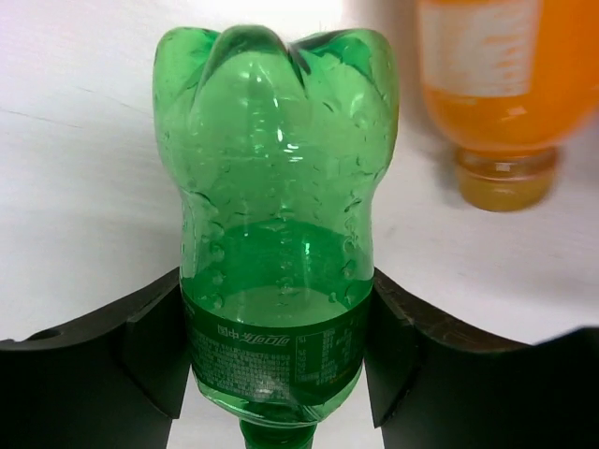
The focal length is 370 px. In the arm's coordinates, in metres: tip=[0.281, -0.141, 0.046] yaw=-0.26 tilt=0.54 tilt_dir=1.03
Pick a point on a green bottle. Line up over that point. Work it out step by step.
Green bottle: pixel (258, 254)
Spot straight below the gripper: (279, 269)
Error right in the picture ≈ -0.010 m
Error up in the picture ≈ 0.029 m
Picture right, in the arm's axes = (cos(yaw), sin(yaw)) = (cos(-0.26), sin(-0.26)) = (0.966, -0.257)
Picture up, in the arm's axes = (-sin(yaw), cos(yaw)) = (0.257, 0.966)
Move = error right × picture right + error up × picture up = -0.010 × (0.966, -0.257) + 0.029 × (0.257, 0.966) = (-0.002, 0.031) m
New position = tip + move = (0.281, -0.141) + (-0.002, 0.031) = (0.279, -0.110) m
Length of the move = √((-0.002)² + 0.031²) = 0.031 m
Already lined up (within 0.02 m)? 0.031 ≥ 0.02, so no
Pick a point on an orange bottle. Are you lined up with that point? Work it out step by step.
Orange bottle: pixel (510, 65)
Spot straight below the gripper: (279, 269)
Error right in the picture ≈ 0.067 m
Error up in the picture ≈ 0.075 m
Picture right, in the arm's axes = (cos(yaw), sin(yaw)) = (cos(-0.26), sin(-0.26)) = (0.966, -0.257)
Picture up, in the arm's axes = (-sin(yaw), cos(yaw)) = (0.257, 0.966)
Move = error right × picture right + error up × picture up = 0.067 × (0.966, -0.257) + 0.075 × (0.257, 0.966) = (0.084, 0.055) m
New position = tip + move = (0.281, -0.141) + (0.084, 0.055) = (0.365, -0.086) m
Length of the move = √(0.084² + 0.055²) = 0.100 m
Lined up (within 0.02 m)? 0.100 ≥ 0.02, so no
